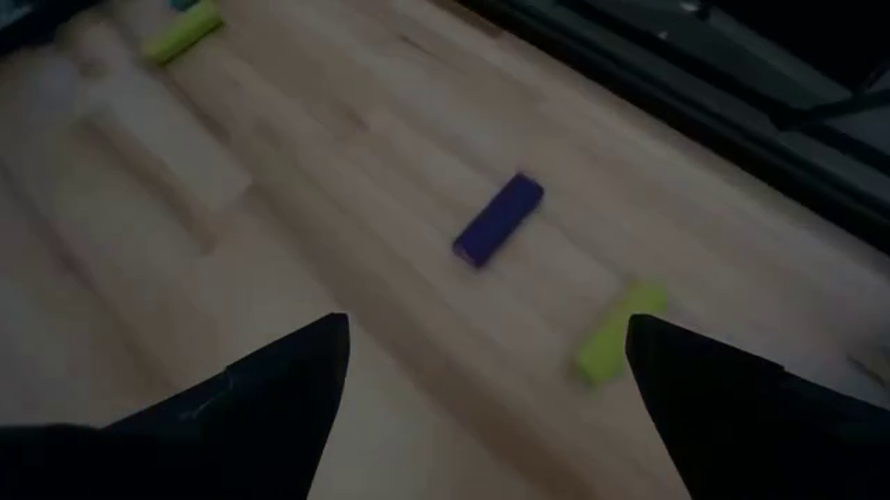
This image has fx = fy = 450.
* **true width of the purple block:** 2.6 cm
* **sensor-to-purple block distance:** 31.4 cm
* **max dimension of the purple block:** 7.9 cm
